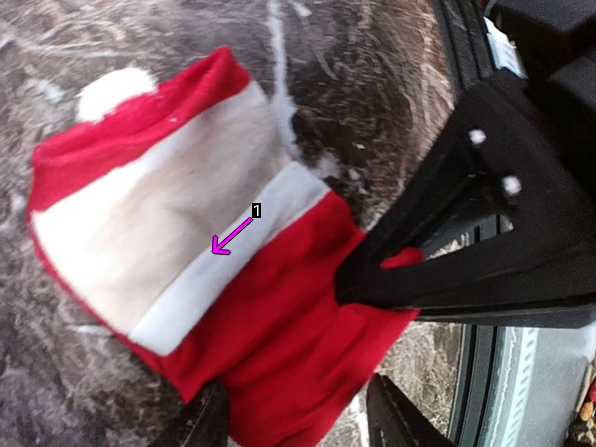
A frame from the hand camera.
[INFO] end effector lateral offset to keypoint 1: 2.5 centimetres left
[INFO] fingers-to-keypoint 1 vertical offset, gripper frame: 4.1 centimetres up
